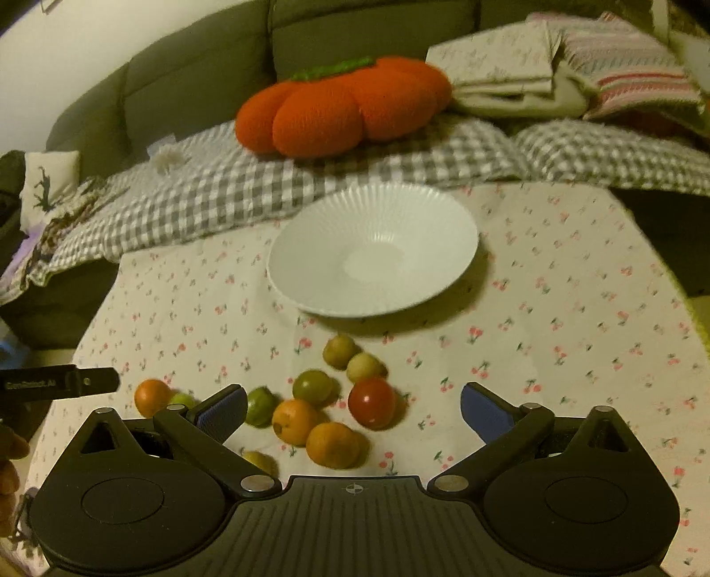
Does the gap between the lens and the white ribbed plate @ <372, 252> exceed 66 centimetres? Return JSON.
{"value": false}
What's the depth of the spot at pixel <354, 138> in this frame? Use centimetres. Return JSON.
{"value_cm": 40.1}
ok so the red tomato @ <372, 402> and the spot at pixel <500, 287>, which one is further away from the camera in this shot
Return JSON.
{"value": "spot at pixel <500, 287>"}
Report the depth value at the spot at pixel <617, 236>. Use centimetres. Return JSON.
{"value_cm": 29.3}
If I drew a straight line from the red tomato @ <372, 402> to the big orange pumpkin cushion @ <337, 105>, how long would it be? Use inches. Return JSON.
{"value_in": 14.5}
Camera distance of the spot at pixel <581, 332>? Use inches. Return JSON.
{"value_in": 9.5}
